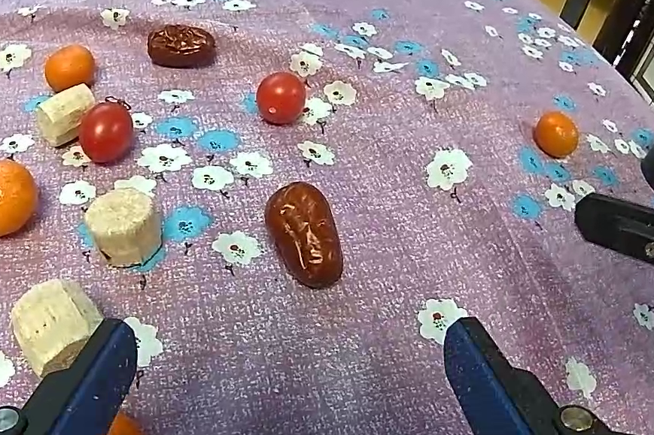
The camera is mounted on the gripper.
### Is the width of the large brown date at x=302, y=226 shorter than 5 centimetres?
Yes.

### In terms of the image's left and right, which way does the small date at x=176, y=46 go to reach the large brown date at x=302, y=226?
Right.

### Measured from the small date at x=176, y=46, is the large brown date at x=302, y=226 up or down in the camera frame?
Down.

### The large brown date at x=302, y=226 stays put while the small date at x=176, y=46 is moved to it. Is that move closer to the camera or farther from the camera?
Closer.

